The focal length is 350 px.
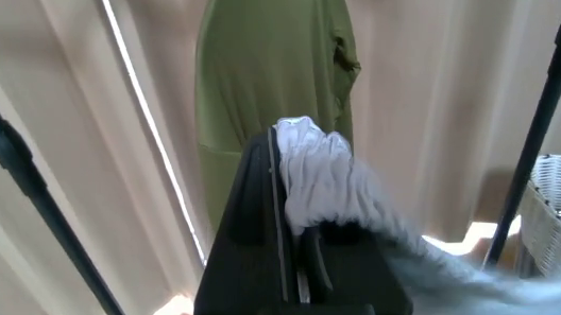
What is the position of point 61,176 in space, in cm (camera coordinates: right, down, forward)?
(-41.9, 3.7, 62.9)

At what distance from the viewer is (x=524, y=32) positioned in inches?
26.24

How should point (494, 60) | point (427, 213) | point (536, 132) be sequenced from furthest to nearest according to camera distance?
point (427, 213)
point (494, 60)
point (536, 132)

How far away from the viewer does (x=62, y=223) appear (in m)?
0.43

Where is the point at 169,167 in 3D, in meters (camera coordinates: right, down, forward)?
(-0.222, 0.019, 0.675)

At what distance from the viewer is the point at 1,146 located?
0.35 meters

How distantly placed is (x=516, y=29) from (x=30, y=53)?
2.747ft

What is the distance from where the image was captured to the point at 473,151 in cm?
81.2

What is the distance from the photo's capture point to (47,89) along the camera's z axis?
1.774 feet

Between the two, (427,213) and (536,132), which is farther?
(427,213)

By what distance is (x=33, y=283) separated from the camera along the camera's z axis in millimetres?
757

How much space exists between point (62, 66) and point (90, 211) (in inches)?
12.41

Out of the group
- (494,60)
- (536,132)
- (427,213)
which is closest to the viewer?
(536,132)

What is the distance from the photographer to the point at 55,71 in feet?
1.72

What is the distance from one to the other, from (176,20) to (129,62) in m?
0.10

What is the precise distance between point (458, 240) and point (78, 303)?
1018 millimetres

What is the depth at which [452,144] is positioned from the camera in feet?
2.60

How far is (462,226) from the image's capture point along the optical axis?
0.95 meters

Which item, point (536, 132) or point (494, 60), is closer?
point (536, 132)

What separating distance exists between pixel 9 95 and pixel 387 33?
64.5 cm

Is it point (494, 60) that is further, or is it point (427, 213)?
point (427, 213)

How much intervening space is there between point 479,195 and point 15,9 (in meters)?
1.02

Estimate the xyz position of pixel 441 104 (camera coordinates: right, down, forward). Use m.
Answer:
(0.325, -0.108, 0.727)
